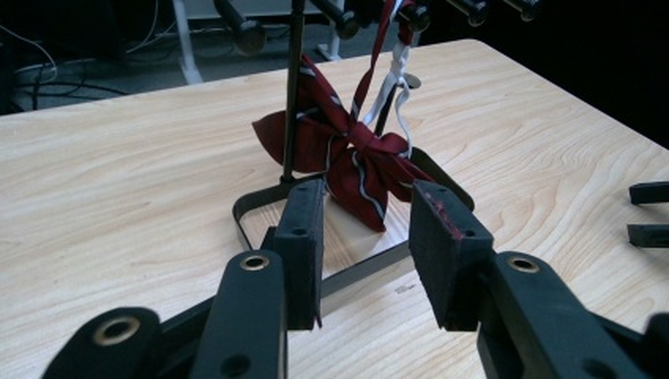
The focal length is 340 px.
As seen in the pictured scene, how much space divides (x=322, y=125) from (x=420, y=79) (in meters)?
0.33

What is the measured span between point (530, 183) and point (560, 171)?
0.06 m

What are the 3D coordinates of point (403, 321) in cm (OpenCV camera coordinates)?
(5.2, 9.9, 25.8)

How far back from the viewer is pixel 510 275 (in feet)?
0.21

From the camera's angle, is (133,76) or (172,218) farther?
(133,76)

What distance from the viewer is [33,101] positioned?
4.375 feet

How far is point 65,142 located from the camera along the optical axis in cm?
33.8

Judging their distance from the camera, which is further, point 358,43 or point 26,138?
point 358,43

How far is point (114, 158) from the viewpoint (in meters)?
0.33

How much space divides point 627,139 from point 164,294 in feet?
1.97

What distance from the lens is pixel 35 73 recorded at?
4.777ft

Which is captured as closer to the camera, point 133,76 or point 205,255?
point 205,255

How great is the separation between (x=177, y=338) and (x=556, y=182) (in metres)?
0.44

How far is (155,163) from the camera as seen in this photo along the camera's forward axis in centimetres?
33.5

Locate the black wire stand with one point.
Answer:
[254, 198]

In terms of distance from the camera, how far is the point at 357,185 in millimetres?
266

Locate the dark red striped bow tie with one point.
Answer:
(347, 161)

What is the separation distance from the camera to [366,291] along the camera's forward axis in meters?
0.27

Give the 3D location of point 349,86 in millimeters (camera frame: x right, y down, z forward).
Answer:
(20, -145, 479)
